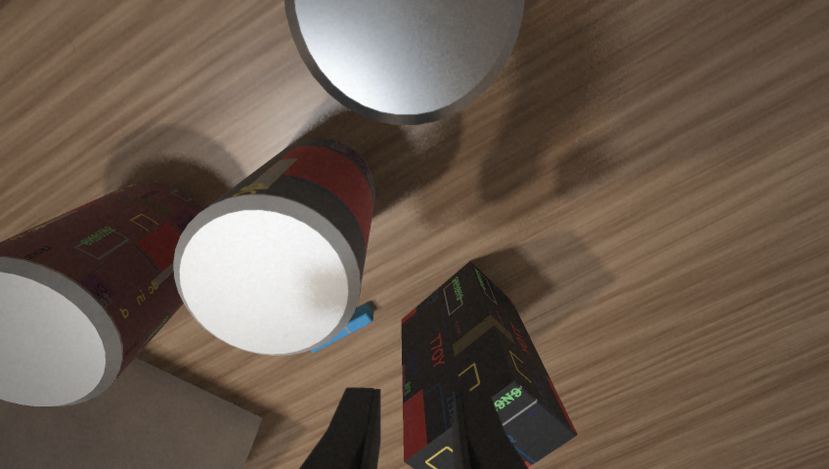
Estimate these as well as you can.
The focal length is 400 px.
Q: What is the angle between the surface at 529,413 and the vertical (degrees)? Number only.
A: 90
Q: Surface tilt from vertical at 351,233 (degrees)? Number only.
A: 0
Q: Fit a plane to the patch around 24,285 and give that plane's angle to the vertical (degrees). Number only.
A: 90
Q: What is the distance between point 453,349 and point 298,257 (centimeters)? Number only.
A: 12
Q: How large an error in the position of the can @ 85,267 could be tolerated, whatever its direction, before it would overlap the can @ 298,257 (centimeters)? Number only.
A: 4
